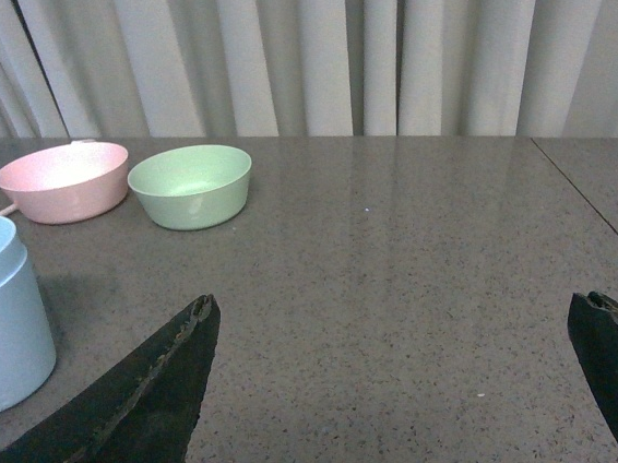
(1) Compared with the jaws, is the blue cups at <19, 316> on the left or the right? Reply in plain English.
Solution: To reach the blue cups at <19, 316>, the hand has to go left.
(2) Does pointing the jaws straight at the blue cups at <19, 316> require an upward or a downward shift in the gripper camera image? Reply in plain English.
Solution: To face the blue cups at <19, 316> head-on, the arm should shift in its camera frame down.
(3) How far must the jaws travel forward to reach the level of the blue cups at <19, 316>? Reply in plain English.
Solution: Counting only the direction the gripper points, the blue cups at <19, 316> is ahead of the jaw tips by 99 mm.
